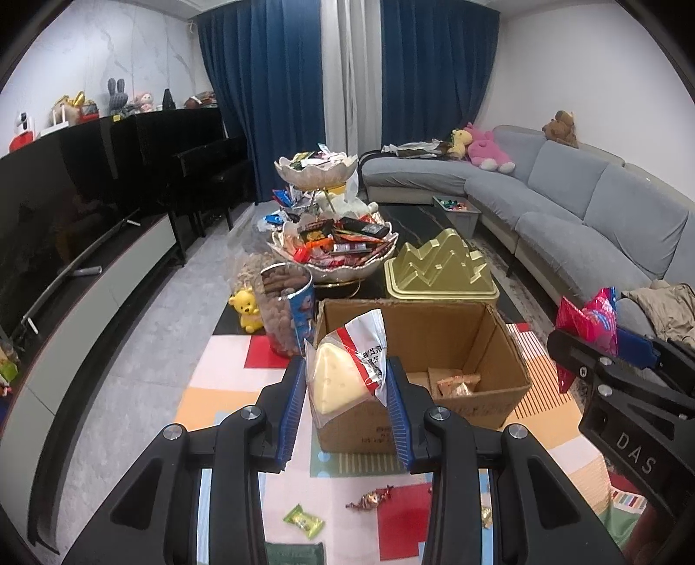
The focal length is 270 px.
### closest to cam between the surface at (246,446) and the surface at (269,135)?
the surface at (246,446)

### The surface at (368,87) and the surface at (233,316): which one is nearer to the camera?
the surface at (233,316)

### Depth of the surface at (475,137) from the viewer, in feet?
6.6 ft

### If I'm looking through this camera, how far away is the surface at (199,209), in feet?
5.9 ft

